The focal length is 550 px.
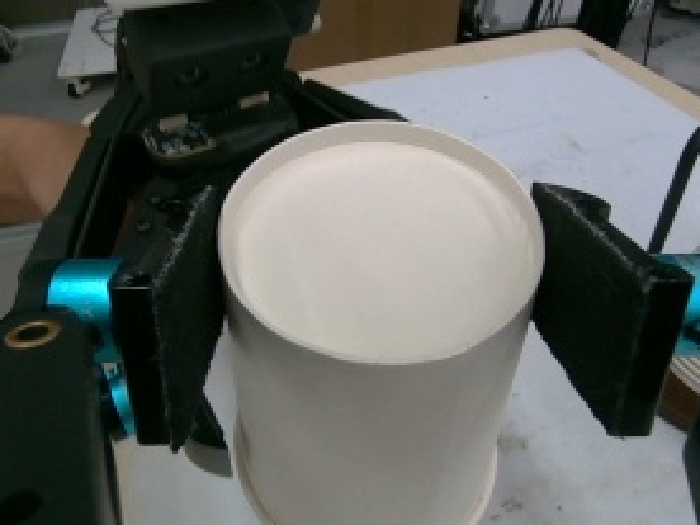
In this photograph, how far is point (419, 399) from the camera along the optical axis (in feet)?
0.267

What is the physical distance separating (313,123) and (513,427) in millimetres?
183

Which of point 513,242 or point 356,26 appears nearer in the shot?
point 513,242

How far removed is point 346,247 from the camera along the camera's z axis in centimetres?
9.0

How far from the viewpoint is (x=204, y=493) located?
0.252m

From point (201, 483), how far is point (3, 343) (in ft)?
0.714

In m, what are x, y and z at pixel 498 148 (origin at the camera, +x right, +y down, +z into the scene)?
(0.123, -0.095, 0.460)

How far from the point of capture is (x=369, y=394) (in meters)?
0.080

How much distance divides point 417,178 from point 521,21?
205.9 centimetres

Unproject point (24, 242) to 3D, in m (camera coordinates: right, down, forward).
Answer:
(-0.762, -0.048, 1.258)

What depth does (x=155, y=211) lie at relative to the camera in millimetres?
155

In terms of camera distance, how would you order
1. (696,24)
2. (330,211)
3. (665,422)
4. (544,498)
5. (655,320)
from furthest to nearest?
(696,24), (665,422), (544,498), (330,211), (655,320)

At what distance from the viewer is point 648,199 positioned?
1.350 feet

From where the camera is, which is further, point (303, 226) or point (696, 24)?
point (696, 24)

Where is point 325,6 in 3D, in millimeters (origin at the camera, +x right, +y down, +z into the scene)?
(-79, -837, 1783)

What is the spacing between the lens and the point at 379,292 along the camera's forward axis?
85mm

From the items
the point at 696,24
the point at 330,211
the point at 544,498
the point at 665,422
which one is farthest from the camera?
the point at 696,24

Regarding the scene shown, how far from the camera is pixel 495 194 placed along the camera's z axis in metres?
0.098

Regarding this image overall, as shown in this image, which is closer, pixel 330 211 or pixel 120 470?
pixel 330 211

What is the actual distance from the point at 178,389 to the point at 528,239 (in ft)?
0.198

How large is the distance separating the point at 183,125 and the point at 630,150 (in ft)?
1.338

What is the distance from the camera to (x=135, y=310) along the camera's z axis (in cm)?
6.9

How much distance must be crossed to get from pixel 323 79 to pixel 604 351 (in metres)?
0.541
